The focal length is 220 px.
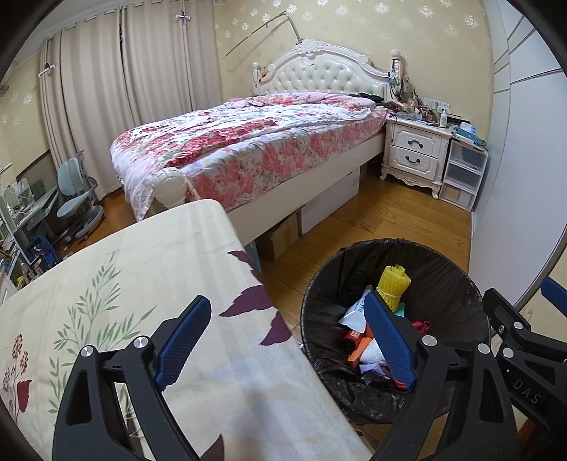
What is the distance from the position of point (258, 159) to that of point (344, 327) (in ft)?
1.951

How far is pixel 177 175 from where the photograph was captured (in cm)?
47.2

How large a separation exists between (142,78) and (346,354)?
3.125 metres

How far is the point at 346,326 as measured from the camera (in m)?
0.299

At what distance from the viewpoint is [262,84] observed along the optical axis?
2.305m

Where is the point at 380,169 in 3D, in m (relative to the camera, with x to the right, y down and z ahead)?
(0.852, -0.616, 1.745)

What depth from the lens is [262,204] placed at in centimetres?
80.7

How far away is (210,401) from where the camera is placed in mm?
115

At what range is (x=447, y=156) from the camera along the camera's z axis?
1.224 m

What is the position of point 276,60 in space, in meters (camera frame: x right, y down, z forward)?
(-0.098, -2.138, 1.972)

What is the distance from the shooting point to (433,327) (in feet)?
0.851

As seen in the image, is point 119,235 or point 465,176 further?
point 465,176

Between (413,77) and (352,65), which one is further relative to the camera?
(352,65)

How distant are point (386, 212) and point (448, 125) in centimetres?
97.4

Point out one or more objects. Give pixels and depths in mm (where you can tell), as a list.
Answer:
- desk chair (76,198)
- black liner (447,273): 272 mm
- floral quilt (248,142): 675 mm
- white nightstand (414,152): 1352 mm
- yellow foam net (392,282)
- cream floral cloth (142,276): 211 mm

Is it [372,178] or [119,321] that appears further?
[372,178]

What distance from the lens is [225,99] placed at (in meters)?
2.697

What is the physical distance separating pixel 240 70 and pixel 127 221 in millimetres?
2559
